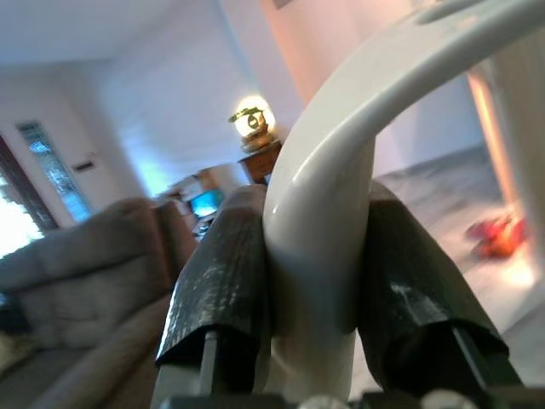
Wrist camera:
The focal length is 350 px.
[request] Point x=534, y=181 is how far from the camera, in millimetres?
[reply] roughly 778 millimetres
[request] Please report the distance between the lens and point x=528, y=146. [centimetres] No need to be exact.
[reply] roughly 76 centimetres
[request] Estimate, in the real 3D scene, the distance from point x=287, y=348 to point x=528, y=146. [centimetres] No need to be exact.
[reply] roughly 90 centimetres
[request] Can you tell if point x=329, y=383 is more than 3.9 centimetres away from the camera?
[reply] yes
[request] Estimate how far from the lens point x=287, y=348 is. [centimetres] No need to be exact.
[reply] roughly 8 centimetres
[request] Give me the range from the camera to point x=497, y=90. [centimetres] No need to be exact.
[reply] roughly 74 centimetres
